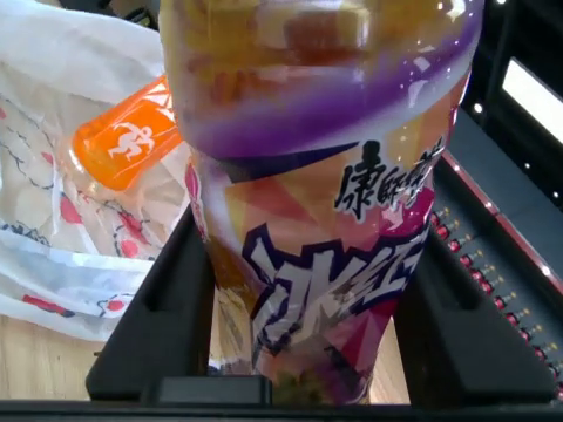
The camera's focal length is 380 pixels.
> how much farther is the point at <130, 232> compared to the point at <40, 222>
8.9 centimeters
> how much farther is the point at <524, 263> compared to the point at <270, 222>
179.1 centimeters
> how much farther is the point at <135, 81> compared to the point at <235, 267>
30.9 centimeters
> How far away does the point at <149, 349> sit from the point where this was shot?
6.8 centimeters
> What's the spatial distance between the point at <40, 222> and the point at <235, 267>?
22.9 centimeters
